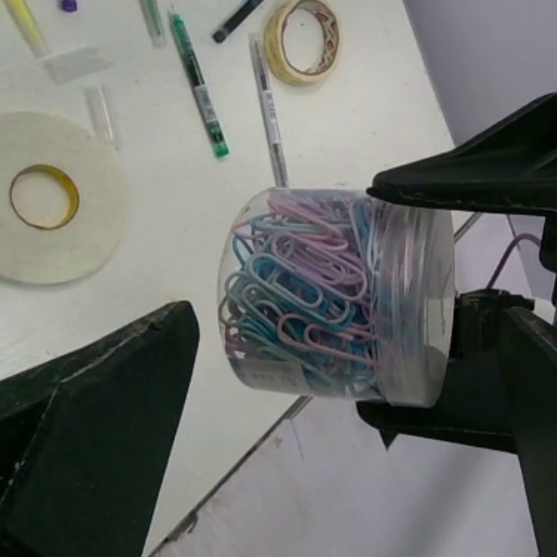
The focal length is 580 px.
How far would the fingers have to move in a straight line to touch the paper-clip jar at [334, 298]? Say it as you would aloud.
nine millimetres
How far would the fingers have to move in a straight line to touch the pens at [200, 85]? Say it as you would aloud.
three hundred seventy-seven millimetres
